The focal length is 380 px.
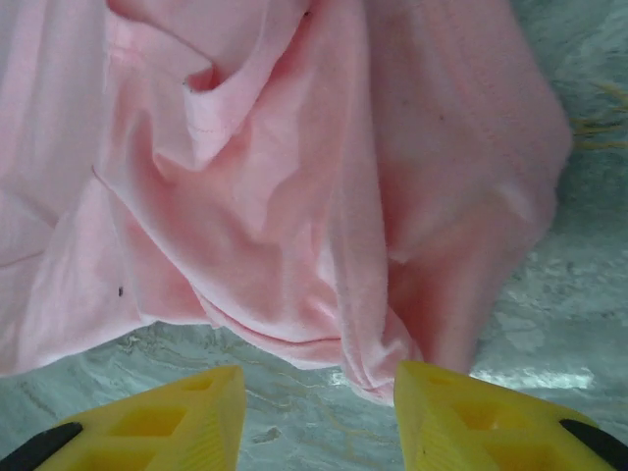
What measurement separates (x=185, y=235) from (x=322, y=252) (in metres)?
0.07

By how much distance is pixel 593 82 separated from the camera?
0.11m

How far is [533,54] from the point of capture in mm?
112

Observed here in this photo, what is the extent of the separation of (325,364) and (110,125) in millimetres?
159

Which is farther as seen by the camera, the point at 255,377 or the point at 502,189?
the point at 255,377

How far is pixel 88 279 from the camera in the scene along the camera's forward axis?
9.61 inches

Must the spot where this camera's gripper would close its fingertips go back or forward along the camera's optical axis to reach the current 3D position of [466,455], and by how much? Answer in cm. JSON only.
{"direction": "back", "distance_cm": 3.9}

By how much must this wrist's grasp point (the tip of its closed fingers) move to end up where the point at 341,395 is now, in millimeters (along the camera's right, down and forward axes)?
(11, 39, 83)

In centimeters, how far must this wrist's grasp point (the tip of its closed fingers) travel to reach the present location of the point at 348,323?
3.1

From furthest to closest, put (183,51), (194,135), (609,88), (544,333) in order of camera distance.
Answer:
(183,51)
(194,135)
(544,333)
(609,88)

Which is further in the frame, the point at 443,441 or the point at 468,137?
the point at 468,137

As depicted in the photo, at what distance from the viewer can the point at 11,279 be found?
13.01 inches

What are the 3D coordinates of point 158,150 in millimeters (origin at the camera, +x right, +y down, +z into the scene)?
(-73, -39, 176)

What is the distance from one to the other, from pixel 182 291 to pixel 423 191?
0.424 feet

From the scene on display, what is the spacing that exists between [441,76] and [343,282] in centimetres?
7.5

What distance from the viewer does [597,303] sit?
117mm

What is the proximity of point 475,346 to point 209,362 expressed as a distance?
14.8cm

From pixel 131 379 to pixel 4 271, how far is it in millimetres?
179

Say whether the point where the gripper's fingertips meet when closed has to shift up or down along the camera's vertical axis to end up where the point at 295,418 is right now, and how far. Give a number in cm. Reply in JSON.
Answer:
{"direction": "down", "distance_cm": 5.8}

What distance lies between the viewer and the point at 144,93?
7.33 inches

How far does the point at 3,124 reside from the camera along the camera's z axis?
0.937 feet

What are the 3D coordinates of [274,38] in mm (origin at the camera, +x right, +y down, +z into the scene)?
(-13, -64, 125)

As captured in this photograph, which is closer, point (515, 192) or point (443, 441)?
point (443, 441)

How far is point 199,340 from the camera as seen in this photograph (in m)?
0.22

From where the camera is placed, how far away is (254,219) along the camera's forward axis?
0.508 ft

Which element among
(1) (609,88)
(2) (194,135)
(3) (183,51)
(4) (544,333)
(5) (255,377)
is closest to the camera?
(1) (609,88)

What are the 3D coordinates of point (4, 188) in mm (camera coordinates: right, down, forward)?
(-252, -38, 307)
